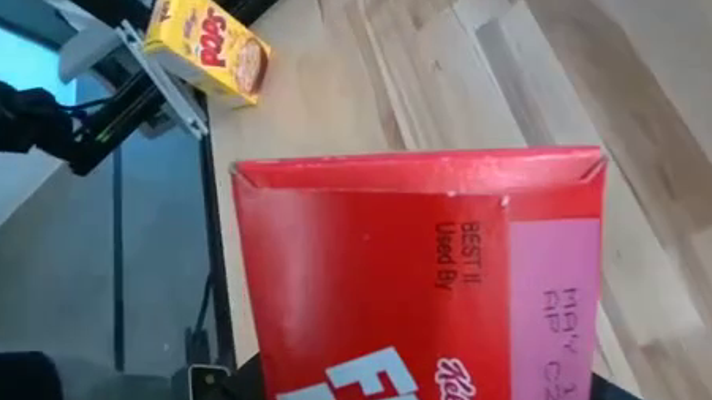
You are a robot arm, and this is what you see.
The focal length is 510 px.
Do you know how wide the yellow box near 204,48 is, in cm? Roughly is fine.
8
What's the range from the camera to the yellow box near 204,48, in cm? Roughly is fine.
52
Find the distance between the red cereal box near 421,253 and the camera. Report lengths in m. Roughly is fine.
0.06
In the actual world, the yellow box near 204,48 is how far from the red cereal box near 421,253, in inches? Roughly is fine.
21
